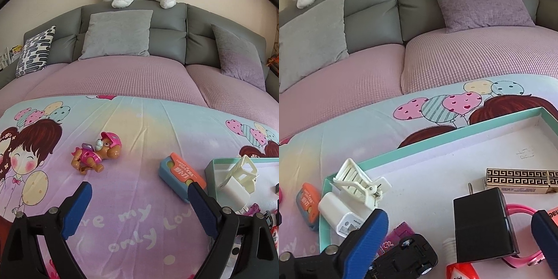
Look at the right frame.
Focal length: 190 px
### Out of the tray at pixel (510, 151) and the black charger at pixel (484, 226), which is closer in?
Should be the black charger.

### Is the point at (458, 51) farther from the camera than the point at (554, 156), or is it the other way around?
I'd go with the point at (458, 51).

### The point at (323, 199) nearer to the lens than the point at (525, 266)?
no

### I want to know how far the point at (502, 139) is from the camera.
Its depth is about 21.6 cm.

